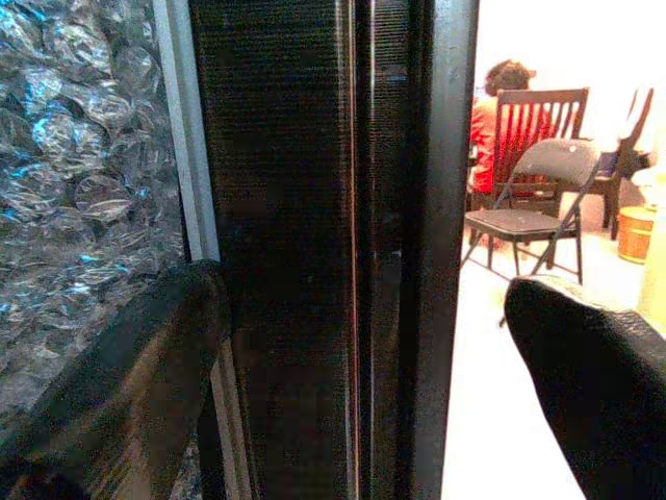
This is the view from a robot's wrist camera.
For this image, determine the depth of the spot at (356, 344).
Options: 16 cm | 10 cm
10 cm
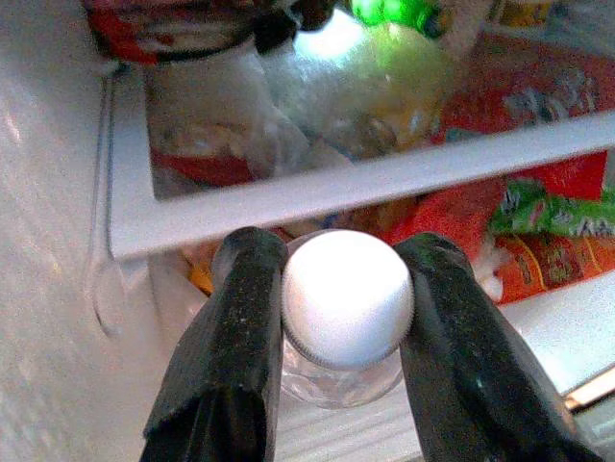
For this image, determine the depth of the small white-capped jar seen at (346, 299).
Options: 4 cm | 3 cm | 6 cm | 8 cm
8 cm
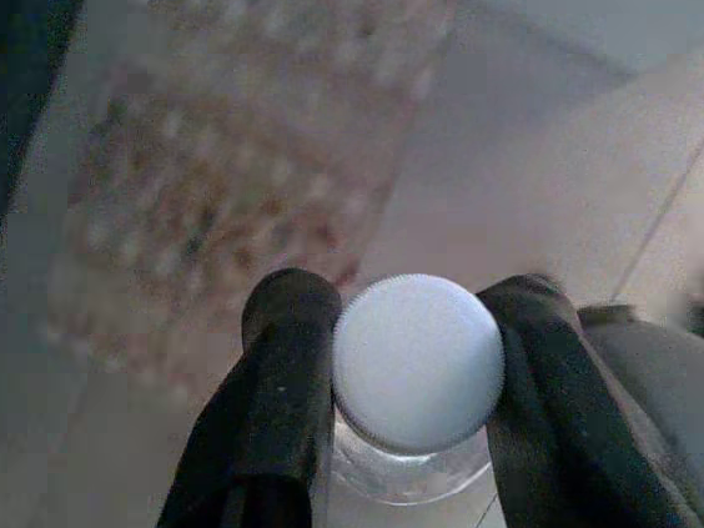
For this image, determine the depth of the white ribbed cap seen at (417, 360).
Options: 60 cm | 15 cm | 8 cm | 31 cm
8 cm
